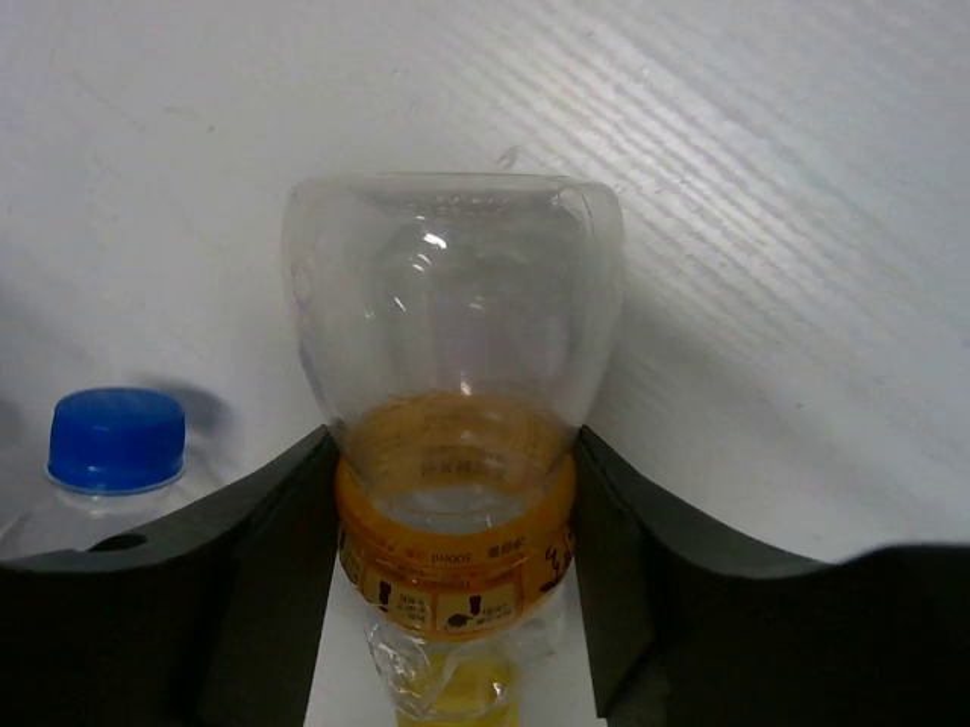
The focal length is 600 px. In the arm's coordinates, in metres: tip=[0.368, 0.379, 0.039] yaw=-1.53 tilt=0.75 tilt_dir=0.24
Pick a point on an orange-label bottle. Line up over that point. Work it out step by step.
Orange-label bottle: at (456, 318)
Where the gripper would land: (460, 438)
Error right in the picture ≈ -0.004 m
Error up in the picture ≈ 0.029 m
Picture right, in the arm's axes = (cos(yaw), sin(yaw)) = (cos(-1.53), sin(-1.53)) = (0.041, -0.999)
Picture up, in the arm's axes = (-sin(yaw), cos(yaw)) = (0.999, 0.041)
Move = error right × picture right + error up × picture up = -0.004 × (0.041, -0.999) + 0.029 × (0.999, 0.041) = (0.029, 0.005) m
Goal = tip + move = (0.368, 0.379) + (0.029, 0.005) = (0.397, 0.384) m
Length of the move = √(0.029² + 0.005²) = 0.029 m
Already lined up (within 0.02 m)? 0.029 ≥ 0.02, so no
